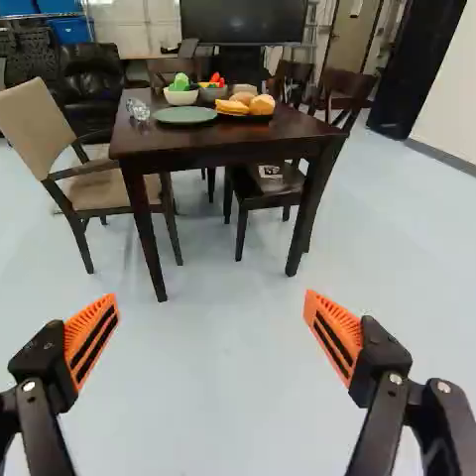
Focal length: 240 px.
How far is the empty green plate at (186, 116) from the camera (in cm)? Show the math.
Actual span ≈ 25.4 cm
Endpoints: (151, 116), (217, 116)
Span in pixels = 217 - 151 = 66 px
Distance from the camera = focal length · actual span / span in pixels = 240 · 25.4 / 66 = 92.4 cm
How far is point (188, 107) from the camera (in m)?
1.00
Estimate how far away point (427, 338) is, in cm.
98.7
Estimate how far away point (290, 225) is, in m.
1.59
